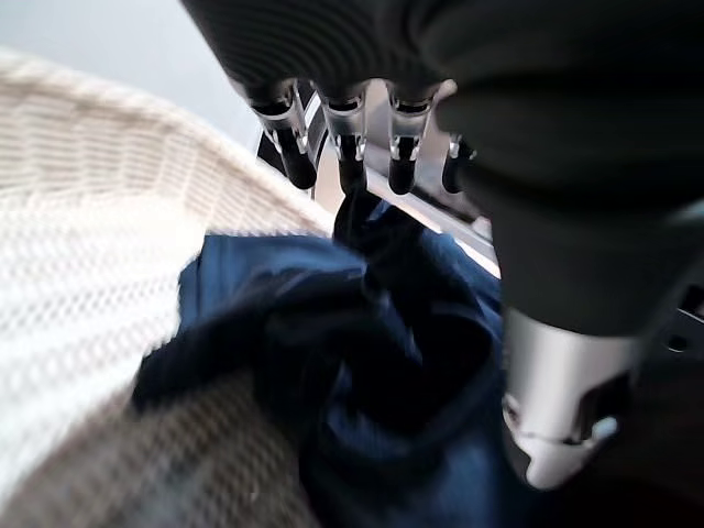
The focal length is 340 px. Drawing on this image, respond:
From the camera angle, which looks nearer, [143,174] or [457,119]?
[457,119]

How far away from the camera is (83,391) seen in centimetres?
12.9

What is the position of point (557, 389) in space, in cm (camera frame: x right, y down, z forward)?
(3.9, 2.1, 6.9)

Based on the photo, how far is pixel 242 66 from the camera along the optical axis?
0.09 m

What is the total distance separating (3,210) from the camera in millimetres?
165

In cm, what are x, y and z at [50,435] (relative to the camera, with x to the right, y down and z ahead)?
(-10.2, 5.0, 11.3)

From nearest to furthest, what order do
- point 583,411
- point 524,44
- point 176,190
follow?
point 524,44 → point 583,411 → point 176,190

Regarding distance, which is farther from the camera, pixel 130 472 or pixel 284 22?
pixel 130 472

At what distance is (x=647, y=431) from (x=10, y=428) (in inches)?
8.57

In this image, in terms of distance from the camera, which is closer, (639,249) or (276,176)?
(639,249)

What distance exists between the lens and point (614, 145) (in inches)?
1.66

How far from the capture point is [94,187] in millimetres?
219

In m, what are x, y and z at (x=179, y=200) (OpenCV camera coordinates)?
(-0.136, -0.063, 0.261)

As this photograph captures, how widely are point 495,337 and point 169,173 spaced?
0.24 m

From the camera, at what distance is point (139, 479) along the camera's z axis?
119 millimetres

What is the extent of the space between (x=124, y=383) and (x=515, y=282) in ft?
0.50

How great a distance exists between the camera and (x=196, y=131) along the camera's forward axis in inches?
9.46

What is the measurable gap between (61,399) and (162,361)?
0.04 m

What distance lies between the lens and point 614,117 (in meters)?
0.04

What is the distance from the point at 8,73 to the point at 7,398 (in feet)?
0.49

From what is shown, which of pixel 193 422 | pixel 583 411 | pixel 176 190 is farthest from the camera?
pixel 176 190

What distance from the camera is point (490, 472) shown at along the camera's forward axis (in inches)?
4.86

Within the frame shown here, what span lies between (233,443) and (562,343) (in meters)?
0.14
